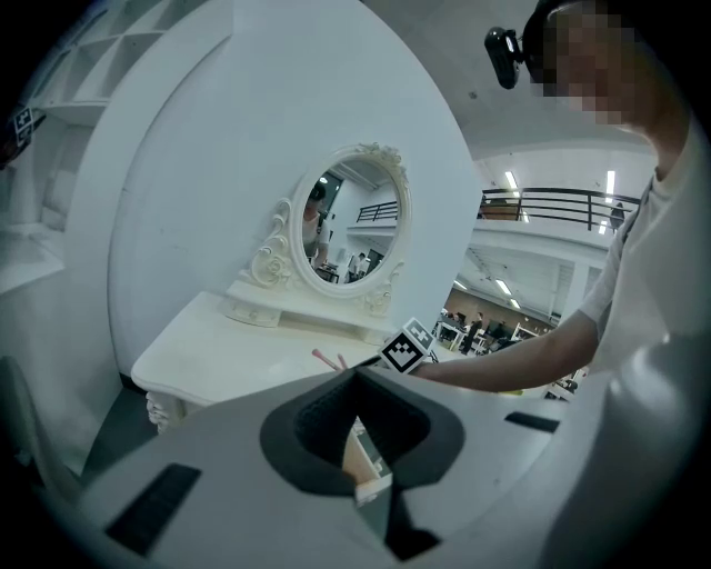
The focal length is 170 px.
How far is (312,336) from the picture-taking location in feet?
1.96

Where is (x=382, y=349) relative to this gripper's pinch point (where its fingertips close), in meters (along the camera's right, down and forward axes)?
(0.042, 0.058, 0.167)

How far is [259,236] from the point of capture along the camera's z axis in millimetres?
570

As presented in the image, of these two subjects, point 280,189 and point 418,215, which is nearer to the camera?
point 280,189

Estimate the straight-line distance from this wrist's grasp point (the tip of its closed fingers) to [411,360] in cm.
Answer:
18.2

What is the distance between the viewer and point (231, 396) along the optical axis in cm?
23.3

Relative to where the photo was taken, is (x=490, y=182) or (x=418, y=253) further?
(x=490, y=182)

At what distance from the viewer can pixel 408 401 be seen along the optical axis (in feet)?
0.21

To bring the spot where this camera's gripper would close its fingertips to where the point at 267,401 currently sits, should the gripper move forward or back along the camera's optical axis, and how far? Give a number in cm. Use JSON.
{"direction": "back", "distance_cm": 4.6}

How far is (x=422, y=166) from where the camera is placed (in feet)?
2.51

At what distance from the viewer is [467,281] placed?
4.40 m

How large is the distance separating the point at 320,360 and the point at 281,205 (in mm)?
535

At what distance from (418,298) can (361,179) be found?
0.74 m

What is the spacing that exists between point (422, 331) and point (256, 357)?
0.39m

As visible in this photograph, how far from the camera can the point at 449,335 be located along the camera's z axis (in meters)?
4.93

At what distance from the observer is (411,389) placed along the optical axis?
0.07 m

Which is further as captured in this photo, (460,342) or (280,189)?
(460,342)

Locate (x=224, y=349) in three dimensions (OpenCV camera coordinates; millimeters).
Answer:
(-313, 156, 333)

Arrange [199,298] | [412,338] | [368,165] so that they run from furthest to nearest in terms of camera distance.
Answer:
[368,165] → [199,298] → [412,338]

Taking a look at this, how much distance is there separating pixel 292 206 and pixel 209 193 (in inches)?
12.82

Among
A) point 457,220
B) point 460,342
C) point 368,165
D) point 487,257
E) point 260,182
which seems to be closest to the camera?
point 260,182

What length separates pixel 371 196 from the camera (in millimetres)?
718

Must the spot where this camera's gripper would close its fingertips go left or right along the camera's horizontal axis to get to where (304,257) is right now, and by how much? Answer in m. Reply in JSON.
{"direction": "left", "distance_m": 0.196}

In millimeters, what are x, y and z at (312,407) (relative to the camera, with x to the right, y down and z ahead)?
(-18, 54, 64)

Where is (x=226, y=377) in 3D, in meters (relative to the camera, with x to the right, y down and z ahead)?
(-0.259, 0.187, 0.265)

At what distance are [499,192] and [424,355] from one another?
14.119ft

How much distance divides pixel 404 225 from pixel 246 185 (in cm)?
71.1
